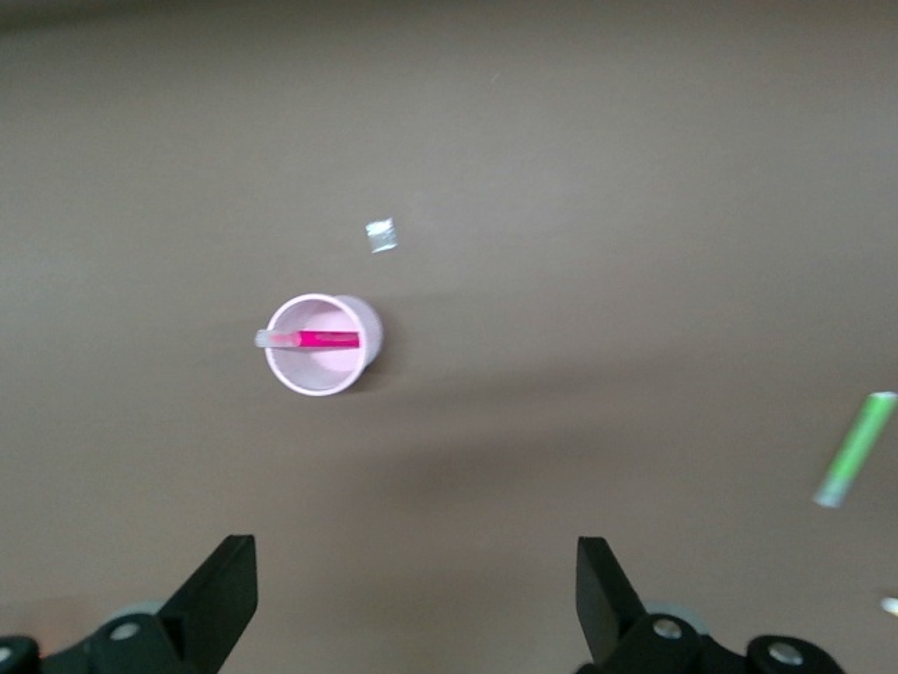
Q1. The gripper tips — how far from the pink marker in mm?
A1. 346 millimetres

